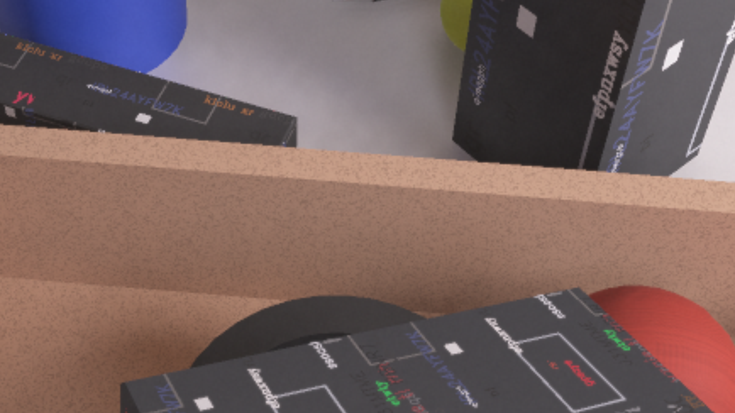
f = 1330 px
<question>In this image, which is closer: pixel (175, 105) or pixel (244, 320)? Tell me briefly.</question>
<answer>That's pixel (244, 320).</answer>
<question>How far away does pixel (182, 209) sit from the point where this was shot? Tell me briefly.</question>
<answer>It's 0.461 meters away.</answer>
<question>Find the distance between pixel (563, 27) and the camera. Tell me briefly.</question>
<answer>Somewhere near 0.465 meters.</answer>
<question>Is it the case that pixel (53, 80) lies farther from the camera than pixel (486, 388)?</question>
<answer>yes</answer>
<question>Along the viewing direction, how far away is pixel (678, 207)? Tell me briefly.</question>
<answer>It's 0.444 meters away.</answer>
